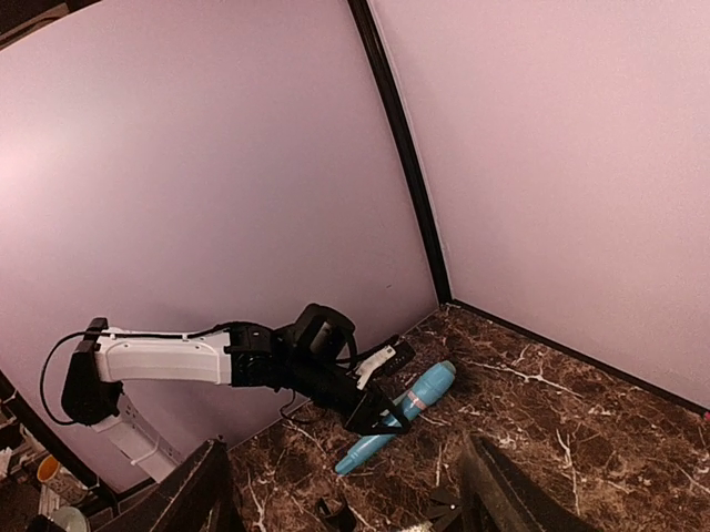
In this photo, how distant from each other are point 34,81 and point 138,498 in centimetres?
88.4

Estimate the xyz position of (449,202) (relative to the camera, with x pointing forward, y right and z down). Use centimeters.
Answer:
(84.9, 24.3, -15.0)

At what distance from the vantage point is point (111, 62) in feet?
1.699

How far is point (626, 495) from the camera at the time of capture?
0.392 m

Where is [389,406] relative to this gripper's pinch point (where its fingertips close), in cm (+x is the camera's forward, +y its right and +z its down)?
(41.1, 6.3, 14.2)

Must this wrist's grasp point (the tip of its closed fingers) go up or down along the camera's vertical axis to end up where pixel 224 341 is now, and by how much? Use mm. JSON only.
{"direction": "down", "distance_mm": 45}

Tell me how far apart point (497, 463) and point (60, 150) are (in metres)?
0.729

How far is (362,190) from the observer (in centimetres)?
84.6

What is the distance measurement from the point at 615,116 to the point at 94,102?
83.2 cm

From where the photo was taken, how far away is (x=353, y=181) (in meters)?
0.828

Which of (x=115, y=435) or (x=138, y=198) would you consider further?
(x=138, y=198)

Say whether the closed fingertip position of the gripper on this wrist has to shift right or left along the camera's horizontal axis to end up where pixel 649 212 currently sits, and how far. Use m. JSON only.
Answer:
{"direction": "right", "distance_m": 0.455}

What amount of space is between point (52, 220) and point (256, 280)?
1.392 ft

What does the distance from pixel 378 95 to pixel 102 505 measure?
1.168 metres

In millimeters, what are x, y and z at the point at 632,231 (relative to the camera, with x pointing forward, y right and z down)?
(478, 453, -57)

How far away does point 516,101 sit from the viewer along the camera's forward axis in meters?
0.555

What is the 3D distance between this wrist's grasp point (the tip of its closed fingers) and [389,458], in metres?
0.622

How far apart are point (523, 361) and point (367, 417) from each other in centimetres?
40.8

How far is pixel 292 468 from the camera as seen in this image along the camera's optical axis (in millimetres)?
673

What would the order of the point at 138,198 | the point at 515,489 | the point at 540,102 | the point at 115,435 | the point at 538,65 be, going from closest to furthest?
the point at 515,489
the point at 115,435
the point at 538,65
the point at 540,102
the point at 138,198

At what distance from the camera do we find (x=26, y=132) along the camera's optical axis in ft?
1.533

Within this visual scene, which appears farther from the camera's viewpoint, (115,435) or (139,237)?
(139,237)

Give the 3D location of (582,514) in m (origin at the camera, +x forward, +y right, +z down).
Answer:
(0.403, 0.353, 0.367)

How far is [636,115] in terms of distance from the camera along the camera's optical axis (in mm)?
389

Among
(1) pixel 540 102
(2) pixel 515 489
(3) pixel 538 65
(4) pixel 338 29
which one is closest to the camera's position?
(2) pixel 515 489

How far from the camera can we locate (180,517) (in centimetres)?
6.1

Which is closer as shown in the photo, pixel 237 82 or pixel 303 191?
pixel 237 82
